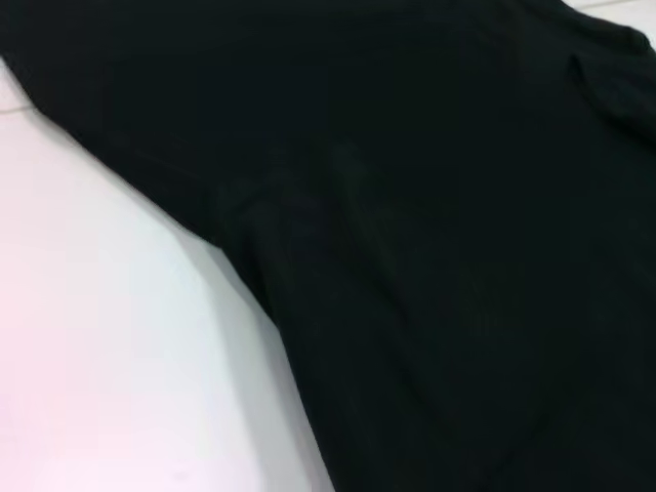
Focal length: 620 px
depth to point (478, 349): 27.6 cm
sensor-to-point (628, 48) distance: 54.6 cm
point (121, 244) distance from lens: 30.1 cm
point (321, 74) camera range: 44.9 cm
larger camera distance point (541, 301) or point (104, 390): point (541, 301)
camera-to-point (427, 316) distance: 28.7 cm
point (427, 316) to point (121, 244) dist: 14.9 cm
